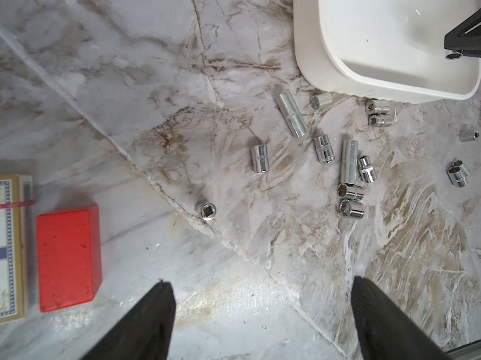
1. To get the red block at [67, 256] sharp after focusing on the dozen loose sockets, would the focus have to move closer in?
yes
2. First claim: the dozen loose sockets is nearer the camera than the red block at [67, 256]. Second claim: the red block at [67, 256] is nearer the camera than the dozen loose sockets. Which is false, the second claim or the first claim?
the first claim
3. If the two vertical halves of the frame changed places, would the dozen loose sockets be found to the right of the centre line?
no
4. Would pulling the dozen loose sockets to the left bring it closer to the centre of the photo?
yes
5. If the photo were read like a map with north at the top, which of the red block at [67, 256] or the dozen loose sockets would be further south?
the red block
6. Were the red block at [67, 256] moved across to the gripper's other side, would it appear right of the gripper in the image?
yes
